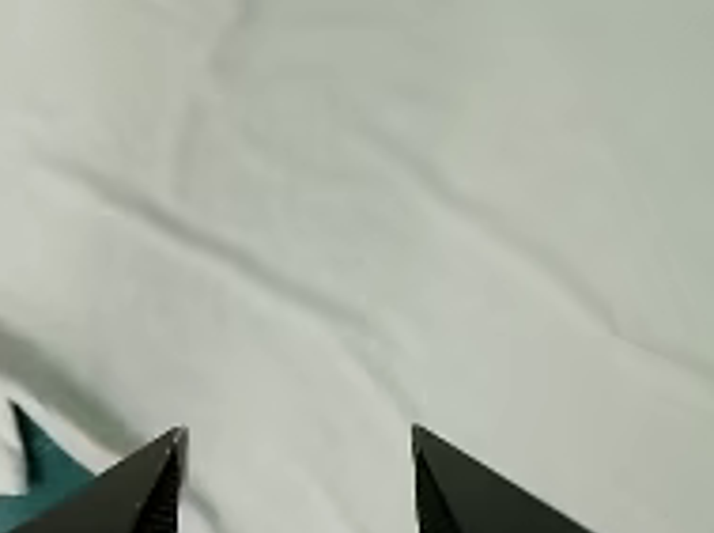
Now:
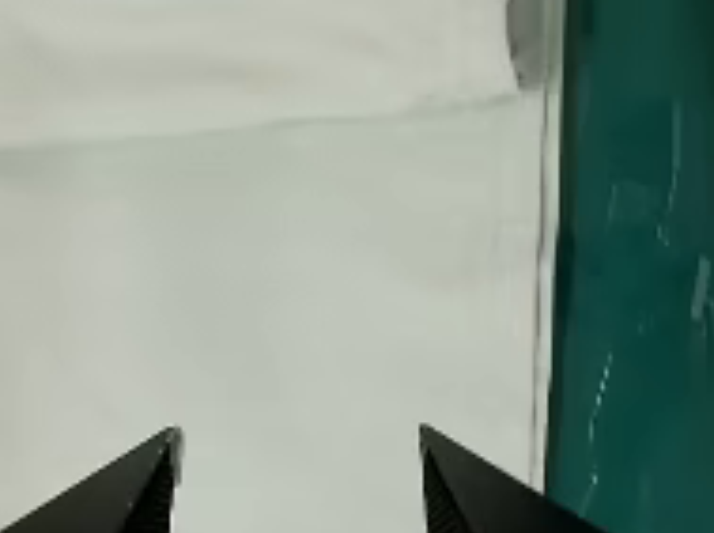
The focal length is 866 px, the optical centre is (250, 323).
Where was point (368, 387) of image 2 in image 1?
out of view
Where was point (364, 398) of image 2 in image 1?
out of view
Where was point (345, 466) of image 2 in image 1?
out of view
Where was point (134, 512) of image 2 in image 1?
on the gripper
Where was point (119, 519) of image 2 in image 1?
on the gripper
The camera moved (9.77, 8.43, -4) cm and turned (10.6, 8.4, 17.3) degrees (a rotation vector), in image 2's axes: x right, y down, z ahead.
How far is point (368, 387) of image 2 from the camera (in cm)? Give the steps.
Same point in image 1: out of view, so can't triangulate
Depth by eye ≈ 34.0 cm
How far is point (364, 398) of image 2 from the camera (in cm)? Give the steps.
Same point in image 1: out of view, so can't triangulate
Depth by eye ≈ 34.2 cm
